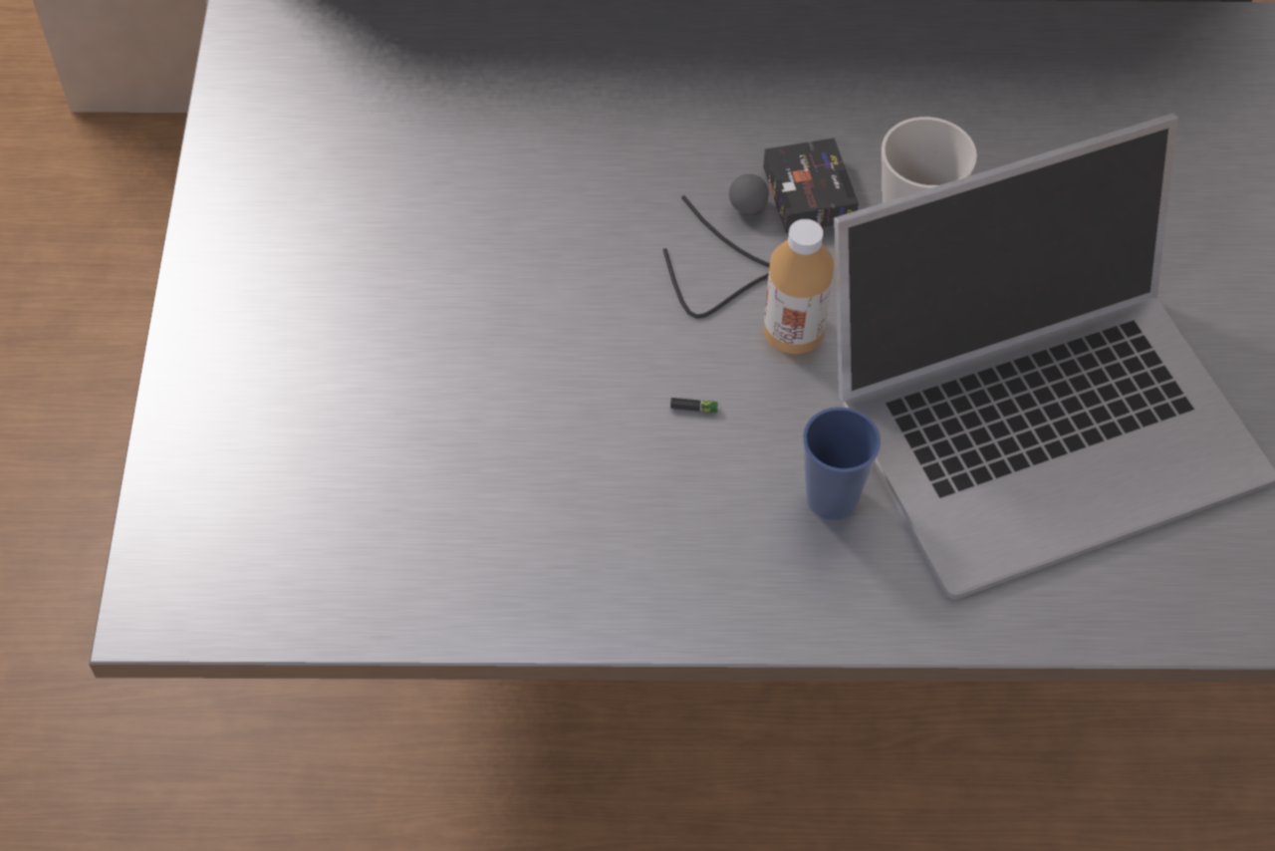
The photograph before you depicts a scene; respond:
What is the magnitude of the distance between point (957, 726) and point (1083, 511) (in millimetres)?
742

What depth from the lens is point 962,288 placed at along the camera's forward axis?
1744 millimetres

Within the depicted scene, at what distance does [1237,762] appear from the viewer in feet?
7.767

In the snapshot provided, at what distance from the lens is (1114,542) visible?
1.706 m

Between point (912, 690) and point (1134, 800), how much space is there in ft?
0.974

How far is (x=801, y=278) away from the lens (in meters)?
1.735

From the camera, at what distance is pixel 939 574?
1677mm

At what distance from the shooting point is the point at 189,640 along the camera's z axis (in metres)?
1.648

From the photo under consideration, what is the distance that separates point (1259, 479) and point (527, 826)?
1.004 metres

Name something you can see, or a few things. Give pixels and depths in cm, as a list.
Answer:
- laptop [1033, 362]: 180.4 cm

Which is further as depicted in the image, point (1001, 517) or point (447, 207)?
point (447, 207)

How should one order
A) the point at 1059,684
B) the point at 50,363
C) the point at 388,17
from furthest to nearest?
the point at 50,363 > the point at 1059,684 > the point at 388,17

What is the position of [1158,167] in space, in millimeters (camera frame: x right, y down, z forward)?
(473, -234, 1742)

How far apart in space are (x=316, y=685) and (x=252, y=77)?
0.799 metres

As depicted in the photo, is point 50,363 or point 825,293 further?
point 50,363

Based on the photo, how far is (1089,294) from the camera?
1811 millimetres

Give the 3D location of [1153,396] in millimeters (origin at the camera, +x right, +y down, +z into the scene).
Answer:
(479, -27, 1782)

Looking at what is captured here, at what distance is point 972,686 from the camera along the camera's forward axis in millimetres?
2423
